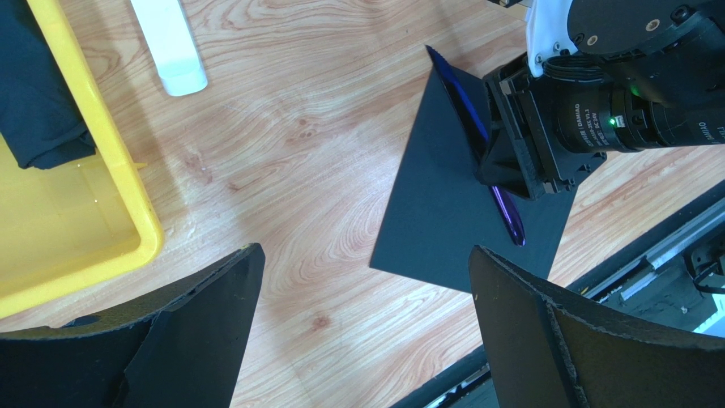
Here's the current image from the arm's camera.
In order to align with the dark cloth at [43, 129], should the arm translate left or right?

left

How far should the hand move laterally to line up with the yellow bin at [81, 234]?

0.213 meters left

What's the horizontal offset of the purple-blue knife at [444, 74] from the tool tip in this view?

0.069 meters right

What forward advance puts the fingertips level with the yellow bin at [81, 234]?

~0.075 meters

